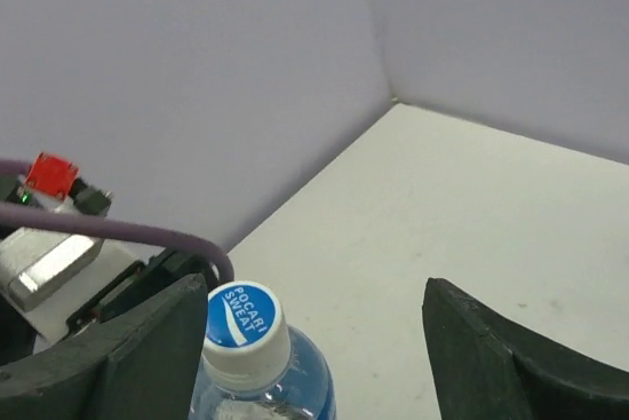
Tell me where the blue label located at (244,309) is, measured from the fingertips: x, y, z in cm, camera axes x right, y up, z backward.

[-2.4, -1.2, -2.1]

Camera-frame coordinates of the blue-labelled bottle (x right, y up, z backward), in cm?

[-2.4, -7.1, -19.0]

